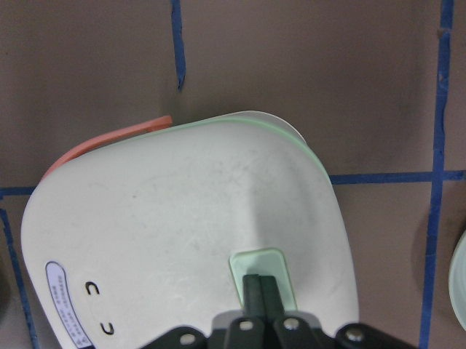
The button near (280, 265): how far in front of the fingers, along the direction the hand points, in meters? 0.006 meters
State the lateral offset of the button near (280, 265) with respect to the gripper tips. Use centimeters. 1.0 centimeters right
